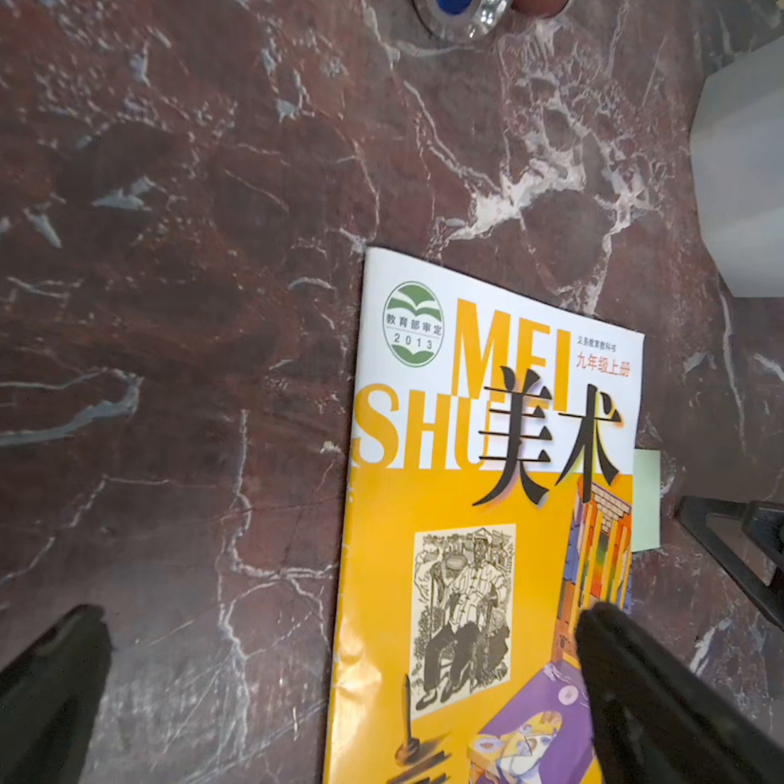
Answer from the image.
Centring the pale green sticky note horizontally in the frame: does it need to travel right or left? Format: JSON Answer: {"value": "left"}
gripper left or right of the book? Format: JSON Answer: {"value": "left"}
